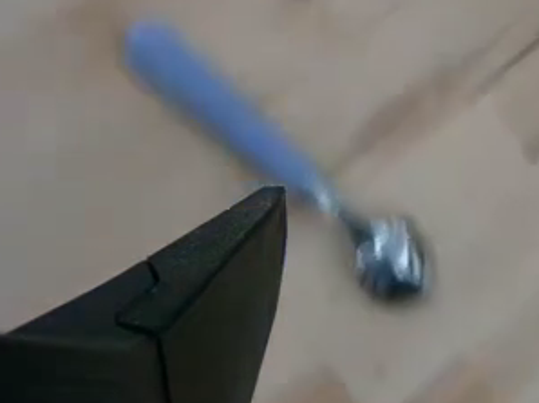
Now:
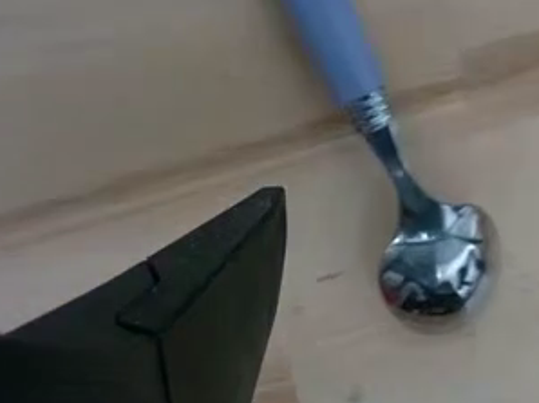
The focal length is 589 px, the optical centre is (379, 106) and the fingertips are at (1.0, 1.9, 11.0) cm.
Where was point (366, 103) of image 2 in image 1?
[302, 178]
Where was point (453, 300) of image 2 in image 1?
[412, 282]
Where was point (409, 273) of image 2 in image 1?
[377, 275]
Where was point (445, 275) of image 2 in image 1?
[400, 269]
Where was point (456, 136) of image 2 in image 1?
[370, 176]
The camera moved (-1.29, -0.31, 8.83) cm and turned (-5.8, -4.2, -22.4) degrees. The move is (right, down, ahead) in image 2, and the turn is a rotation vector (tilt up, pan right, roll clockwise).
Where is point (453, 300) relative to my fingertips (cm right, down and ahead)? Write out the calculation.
Match in image 1: (412, 282)
Lens distortion: small
With the camera's turn undone = (412, 282) rotated by (5.8, 4.2, 22.4) degrees = (396, 228)
Shift in y = 228 − 300 = -72 px
Pixels from centre = 228 − 106 = 122 px
Depth = (focal length × move down − pixels from centre × move ahead) / shift = (589 × (-0.31) − 122 × 8.83) / (-72) = (-182.59 − 1077.26) / (-72) = -1259.85 / (-72) = 17.5 cm
Right of the camera = (x − centre x) × depth / focal length = (453 − 379) × 17.5 / 589 = 2.2 cm
Down from the camera = (y − centre y) × depth / focal length = (300 − 106) × 17.5 / 589 = 5.8 cm
From the fingertips = (right, down, depth) − fingertips = (2.2, 5.8, 17.5) − (1.0, 1.9, 11.0) = (1.2, 3.9, 6.5) cm
Would closing now pinch that exact spot? no
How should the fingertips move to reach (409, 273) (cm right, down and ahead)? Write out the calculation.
Match in image 1: (377, 275)
Lens distortion: small
With the camera's turn undone = (377, 275) rotated by (5.8, 4.2, 22.4) degrees = (367, 208)
Shift in y = 208 − 273 = -65 px
Pixels from centre = 208 − 106 = 102 px
Depth = (focal length × move down − pixels from centre × move ahead) / shift = (589 × (-0.31) − 102 × 8.83) / (-65) = (-182.59 − 900.66) / (-65) = -1083.25 / (-65) = 16.7 cm
Right of the camera = (x − centre x) × depth / focal length = (409 − 379) × 16.7 / 589 = 0.9 cm
Down from the camera = (y − centre y) × depth / focal length = (273 − 106) × 16.7 / 589 = 4.7 cm
From the fingertips = (right, down, depth) − fingertips = (0.9, 4.7, 16.7) − (1.0, 1.9, 11.0) = (-0.1, 2.8, 5.7) cm
Would closing now pinch that exact spot? no
